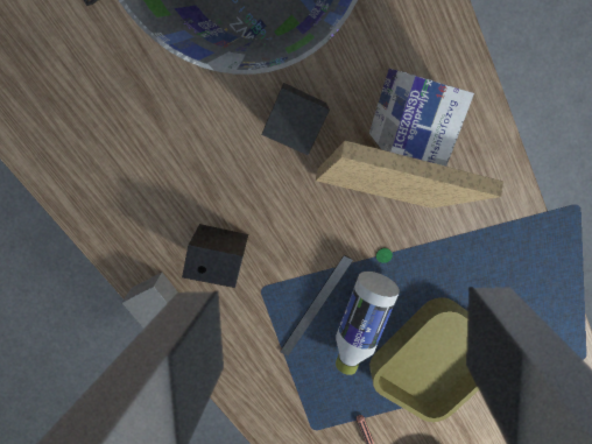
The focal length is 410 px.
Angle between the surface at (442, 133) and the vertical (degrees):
90
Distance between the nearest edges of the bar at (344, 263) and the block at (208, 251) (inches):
4
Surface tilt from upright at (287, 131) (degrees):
90
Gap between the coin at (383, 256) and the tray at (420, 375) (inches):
3
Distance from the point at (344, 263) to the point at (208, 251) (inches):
7
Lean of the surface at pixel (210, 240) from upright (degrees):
0
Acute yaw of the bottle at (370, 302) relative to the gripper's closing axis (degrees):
71
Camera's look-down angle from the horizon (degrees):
66
